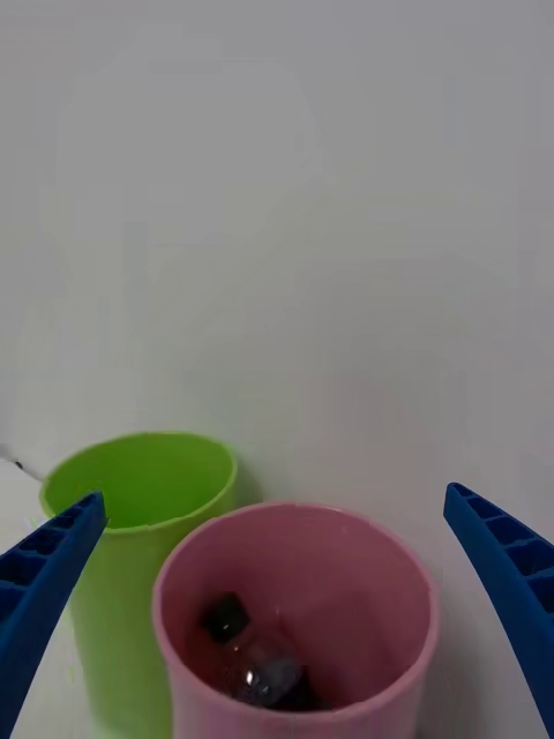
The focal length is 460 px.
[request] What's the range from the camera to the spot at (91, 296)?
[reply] approx. 556 mm
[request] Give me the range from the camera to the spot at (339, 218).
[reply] approx. 326 mm
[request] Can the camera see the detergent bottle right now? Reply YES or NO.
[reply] NO
